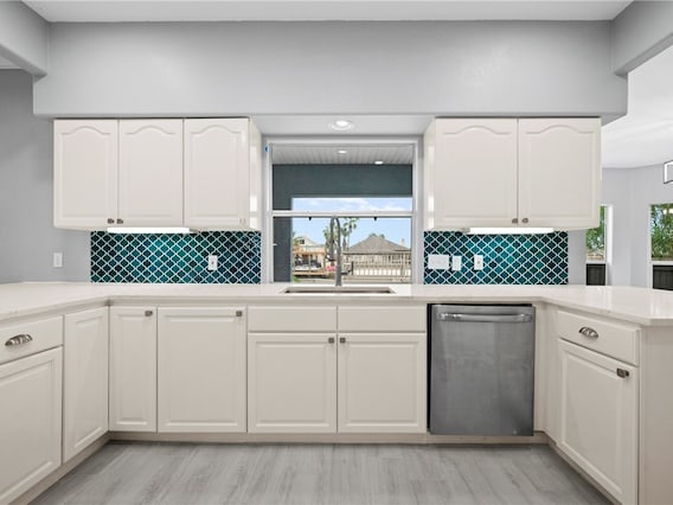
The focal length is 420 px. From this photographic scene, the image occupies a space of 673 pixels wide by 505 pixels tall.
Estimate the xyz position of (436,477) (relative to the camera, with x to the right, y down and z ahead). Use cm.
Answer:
(49, 109, 205)

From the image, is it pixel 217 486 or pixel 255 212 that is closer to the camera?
pixel 217 486

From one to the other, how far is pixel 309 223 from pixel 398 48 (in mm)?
1338

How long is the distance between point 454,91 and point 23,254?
3.11m

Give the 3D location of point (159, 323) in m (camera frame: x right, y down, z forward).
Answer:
(-0.98, 0.39, 2.36)

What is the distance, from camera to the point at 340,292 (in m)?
2.81

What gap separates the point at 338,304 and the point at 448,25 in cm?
178

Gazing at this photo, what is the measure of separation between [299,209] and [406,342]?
135cm

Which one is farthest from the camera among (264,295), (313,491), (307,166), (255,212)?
(307,166)

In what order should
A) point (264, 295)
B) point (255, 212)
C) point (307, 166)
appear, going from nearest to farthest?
point (264, 295), point (255, 212), point (307, 166)

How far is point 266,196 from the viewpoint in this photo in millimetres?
3159

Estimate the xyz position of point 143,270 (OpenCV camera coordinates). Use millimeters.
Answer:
(-1383, 131, 3057)

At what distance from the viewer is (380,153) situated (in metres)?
3.47

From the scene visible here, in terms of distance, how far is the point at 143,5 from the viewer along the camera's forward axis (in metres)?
2.41

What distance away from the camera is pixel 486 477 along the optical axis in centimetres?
205

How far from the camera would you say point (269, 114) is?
259cm

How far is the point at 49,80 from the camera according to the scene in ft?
8.54

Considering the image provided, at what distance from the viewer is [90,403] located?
7.19 feet

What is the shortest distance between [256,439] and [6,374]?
1.25 metres

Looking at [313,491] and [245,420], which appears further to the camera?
[245,420]

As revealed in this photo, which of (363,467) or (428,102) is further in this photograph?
(428,102)

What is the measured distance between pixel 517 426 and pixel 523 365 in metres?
0.33

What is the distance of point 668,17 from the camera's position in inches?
80.8
